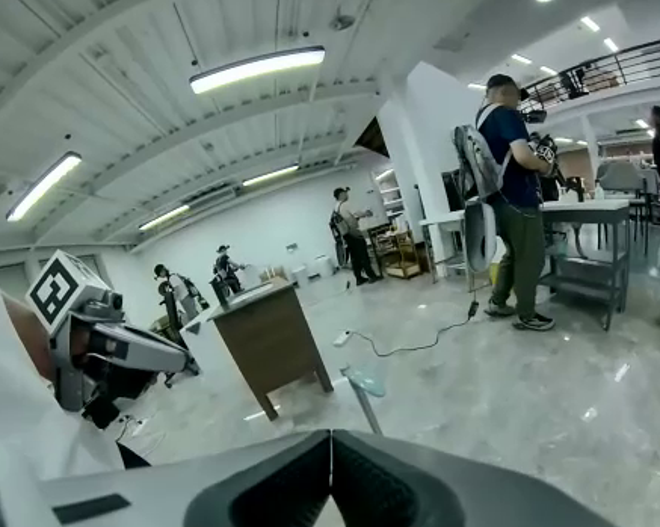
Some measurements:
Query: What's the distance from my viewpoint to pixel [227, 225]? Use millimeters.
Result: 4780 mm.
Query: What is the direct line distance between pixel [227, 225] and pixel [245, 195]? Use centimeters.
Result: 74.8 cm.
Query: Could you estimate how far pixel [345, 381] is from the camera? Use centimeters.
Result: 138.2 cm.
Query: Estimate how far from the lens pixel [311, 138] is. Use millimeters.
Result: 4381 mm.
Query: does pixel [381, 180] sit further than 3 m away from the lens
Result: Yes.
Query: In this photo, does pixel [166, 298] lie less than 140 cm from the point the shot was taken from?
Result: No.
